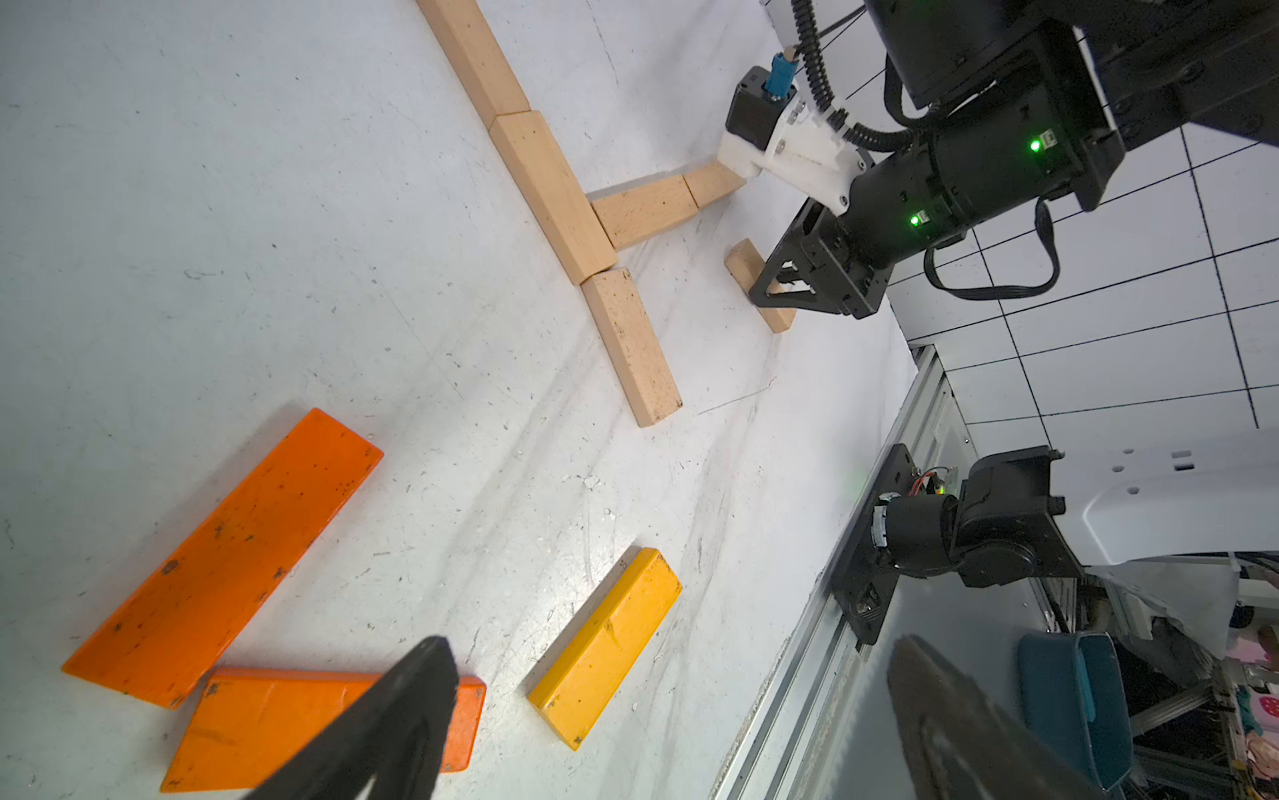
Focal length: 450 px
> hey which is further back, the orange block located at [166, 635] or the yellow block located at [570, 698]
The yellow block is the more distant one.
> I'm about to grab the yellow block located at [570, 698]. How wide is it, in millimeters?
33 mm, roughly.
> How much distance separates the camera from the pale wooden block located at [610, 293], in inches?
About 10.4 in.
